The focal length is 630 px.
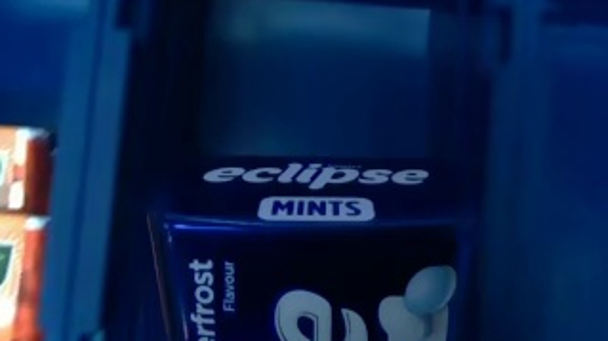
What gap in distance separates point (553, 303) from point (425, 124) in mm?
78

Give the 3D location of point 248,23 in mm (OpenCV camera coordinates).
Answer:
(-20, -53, 225)

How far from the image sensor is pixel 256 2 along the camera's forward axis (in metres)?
0.226

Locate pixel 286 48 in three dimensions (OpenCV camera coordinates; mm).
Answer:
(-6, -44, 225)

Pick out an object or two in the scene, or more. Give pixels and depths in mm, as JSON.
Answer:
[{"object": "blue mint box", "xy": [304, 330], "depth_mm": 65}]

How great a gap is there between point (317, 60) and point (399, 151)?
0.044 metres

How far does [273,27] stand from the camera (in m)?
0.225

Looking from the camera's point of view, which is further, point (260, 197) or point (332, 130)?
point (332, 130)

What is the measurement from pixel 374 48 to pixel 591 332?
127 millimetres

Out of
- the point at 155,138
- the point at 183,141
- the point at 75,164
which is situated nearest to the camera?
the point at 75,164

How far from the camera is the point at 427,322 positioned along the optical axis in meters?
0.065

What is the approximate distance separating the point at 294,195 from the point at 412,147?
0.158 metres

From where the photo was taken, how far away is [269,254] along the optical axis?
0.064 metres

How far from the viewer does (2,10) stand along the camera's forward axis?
0.731 feet

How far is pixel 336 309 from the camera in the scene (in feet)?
0.211

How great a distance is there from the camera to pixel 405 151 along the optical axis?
0.220 metres

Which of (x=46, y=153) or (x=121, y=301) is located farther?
(x=46, y=153)

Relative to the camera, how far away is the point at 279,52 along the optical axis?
0.225 m
